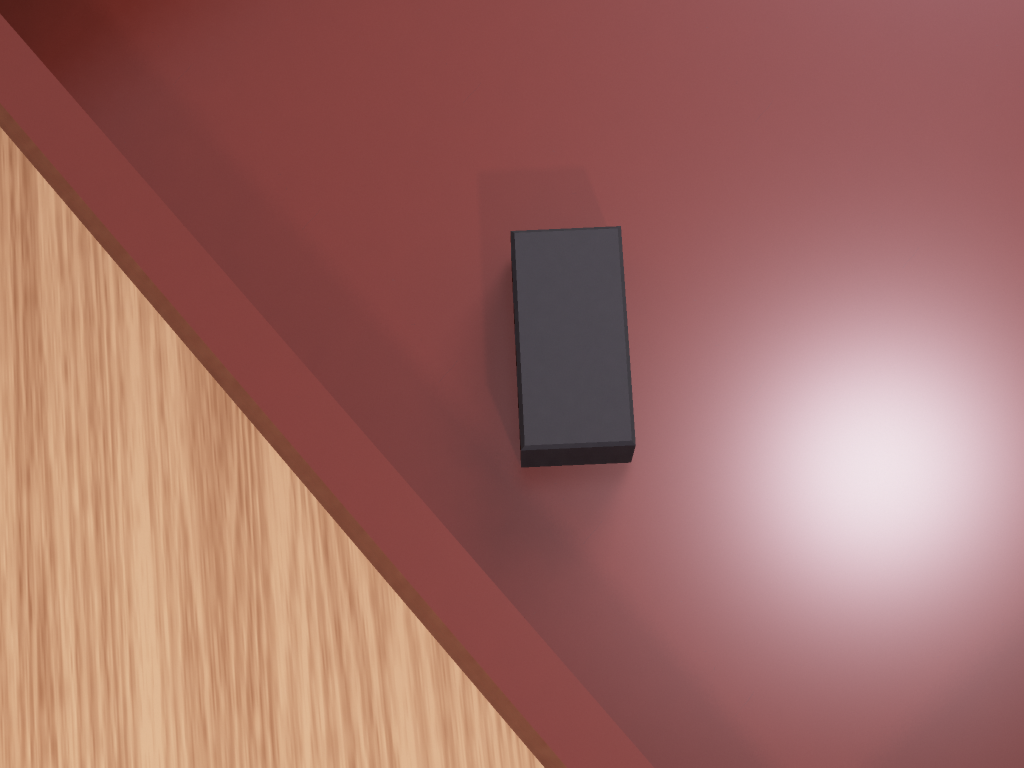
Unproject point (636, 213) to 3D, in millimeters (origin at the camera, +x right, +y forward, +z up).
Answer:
(33, 433, 45)

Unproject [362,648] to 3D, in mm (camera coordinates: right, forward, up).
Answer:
(-37, 405, -65)

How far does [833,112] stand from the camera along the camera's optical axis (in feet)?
1.446

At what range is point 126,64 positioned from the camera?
446 mm

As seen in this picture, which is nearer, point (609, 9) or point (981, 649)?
point (981, 649)

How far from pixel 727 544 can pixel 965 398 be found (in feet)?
0.236

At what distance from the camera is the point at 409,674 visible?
0.403 meters

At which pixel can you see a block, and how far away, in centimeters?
[572, 347], 40.2 centimeters

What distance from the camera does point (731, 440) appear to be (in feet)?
1.365

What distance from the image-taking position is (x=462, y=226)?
0.432 meters

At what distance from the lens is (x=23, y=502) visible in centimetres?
41.6

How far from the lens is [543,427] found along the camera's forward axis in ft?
1.301

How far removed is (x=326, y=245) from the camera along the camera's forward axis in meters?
0.431

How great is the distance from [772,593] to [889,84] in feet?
0.465

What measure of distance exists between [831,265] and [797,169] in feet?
0.092

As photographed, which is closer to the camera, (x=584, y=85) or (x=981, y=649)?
(x=981, y=649)

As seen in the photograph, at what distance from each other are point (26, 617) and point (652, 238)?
0.184 m
